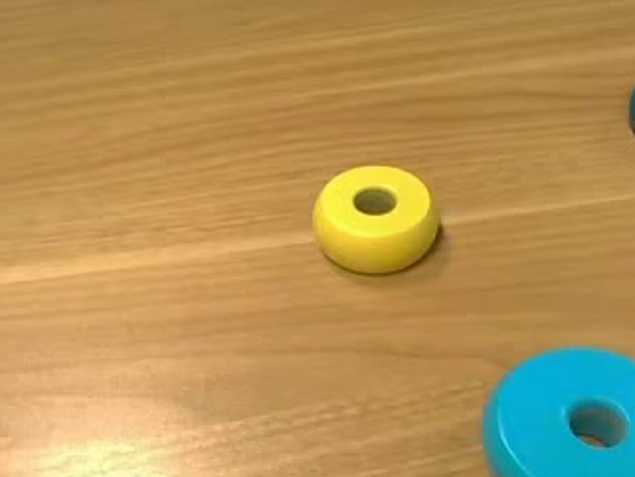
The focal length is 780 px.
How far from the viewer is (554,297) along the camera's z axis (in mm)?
284

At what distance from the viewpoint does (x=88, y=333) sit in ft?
0.920

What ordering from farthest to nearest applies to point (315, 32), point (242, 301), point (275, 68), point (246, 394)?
point (315, 32)
point (275, 68)
point (242, 301)
point (246, 394)

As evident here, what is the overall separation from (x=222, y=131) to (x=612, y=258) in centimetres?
18.5

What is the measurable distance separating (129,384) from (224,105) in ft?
0.567

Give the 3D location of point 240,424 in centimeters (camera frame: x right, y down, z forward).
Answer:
(-2.5, 6.0, 24.9)

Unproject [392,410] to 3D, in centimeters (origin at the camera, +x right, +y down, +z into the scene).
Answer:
(2.4, 5.6, 25.1)

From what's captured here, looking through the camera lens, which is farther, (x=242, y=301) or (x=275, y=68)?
(x=275, y=68)

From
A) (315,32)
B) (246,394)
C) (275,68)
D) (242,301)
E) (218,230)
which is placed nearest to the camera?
(246,394)

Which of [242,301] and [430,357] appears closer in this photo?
[430,357]

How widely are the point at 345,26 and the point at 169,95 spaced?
0.113 m

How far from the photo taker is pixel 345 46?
0.428m

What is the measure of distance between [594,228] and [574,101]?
9.2 cm

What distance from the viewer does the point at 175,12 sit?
46.9 centimetres

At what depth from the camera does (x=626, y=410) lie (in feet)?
0.736

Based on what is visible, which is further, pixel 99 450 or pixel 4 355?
pixel 4 355

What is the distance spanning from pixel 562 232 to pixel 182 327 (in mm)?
153

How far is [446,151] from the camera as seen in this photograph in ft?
1.155

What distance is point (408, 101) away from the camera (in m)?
0.384

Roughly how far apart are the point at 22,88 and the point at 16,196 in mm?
96

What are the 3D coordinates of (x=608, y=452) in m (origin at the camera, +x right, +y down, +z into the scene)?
(0.080, 0.059, 0.214)

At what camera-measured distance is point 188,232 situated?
0.319m

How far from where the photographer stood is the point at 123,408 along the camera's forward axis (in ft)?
0.839
